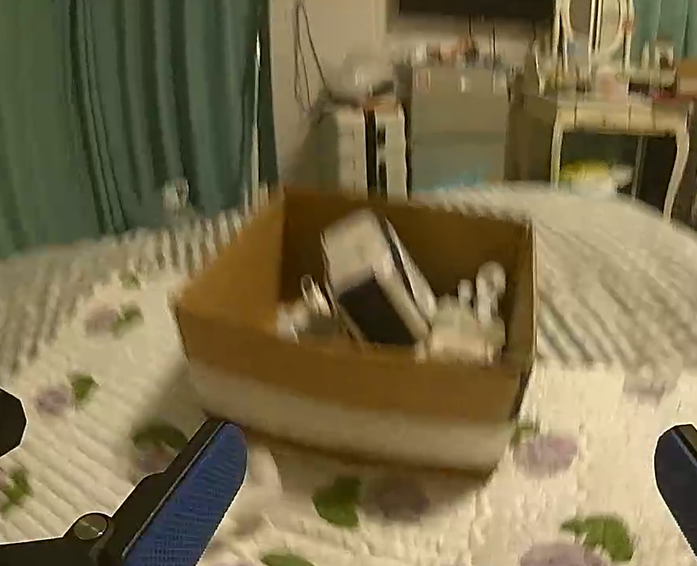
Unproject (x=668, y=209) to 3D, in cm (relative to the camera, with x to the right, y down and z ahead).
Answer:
(151.6, -36.4, 196.3)

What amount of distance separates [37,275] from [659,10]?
271.2 centimetres

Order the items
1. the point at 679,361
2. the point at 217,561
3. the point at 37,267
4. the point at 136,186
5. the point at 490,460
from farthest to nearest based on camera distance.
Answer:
1. the point at 136,186
2. the point at 37,267
3. the point at 679,361
4. the point at 490,460
5. the point at 217,561

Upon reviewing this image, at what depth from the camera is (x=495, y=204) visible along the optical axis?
0.639 meters

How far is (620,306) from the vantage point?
41.8 cm

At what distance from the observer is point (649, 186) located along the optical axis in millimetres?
2099

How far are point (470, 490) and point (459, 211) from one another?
220mm

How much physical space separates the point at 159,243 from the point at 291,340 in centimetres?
39.7

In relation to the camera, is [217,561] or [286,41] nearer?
[217,561]

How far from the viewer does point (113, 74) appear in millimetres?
1878

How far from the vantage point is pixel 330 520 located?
0.275 meters

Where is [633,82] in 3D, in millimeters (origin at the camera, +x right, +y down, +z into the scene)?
(1265, -944, 1830)

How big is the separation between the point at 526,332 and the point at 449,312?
59mm

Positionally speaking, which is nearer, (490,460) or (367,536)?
(367,536)

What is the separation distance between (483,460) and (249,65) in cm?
208.5

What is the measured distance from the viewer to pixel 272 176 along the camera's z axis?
2.161 m

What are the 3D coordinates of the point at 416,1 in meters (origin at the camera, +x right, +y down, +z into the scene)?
(0.233, -1.193, 1.818)

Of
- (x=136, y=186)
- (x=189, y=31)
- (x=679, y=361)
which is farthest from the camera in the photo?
(x=136, y=186)

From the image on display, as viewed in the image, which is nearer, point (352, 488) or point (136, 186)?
point (352, 488)

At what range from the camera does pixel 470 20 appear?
6.245ft

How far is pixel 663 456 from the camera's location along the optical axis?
0.294 feet

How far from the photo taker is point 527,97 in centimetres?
190.8

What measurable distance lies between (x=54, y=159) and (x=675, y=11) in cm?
302.3
